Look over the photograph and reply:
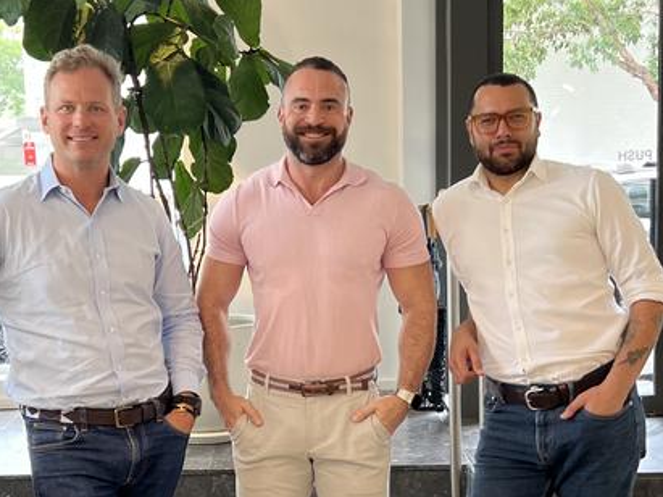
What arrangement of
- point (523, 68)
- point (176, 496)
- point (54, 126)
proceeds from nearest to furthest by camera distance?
point (54, 126), point (176, 496), point (523, 68)

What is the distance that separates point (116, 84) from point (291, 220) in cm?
48

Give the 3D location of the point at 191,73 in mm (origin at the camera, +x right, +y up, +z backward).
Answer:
(-424, 528, -3119)

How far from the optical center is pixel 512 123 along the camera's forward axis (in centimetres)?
225

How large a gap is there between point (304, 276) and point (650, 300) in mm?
738

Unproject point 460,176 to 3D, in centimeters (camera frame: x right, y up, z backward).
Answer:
(49, 27, -395)

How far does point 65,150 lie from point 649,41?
2865 mm

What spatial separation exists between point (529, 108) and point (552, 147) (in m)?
1.98

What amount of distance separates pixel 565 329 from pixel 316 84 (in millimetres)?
746

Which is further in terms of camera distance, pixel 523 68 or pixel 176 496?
pixel 523 68

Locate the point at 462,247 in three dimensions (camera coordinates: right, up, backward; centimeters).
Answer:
(29, 0, -233)

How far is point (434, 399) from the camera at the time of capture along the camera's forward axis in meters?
4.20

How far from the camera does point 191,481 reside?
3.21 m

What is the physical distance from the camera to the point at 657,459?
140 inches

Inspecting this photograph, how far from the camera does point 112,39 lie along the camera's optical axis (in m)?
2.99

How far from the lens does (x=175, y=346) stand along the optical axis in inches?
87.3

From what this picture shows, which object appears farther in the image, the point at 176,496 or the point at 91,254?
the point at 176,496

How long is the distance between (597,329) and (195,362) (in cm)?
86

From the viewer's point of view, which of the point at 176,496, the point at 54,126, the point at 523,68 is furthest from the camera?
the point at 523,68

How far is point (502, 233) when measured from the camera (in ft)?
7.48

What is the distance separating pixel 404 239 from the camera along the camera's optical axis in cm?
234

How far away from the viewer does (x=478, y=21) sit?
399 centimetres
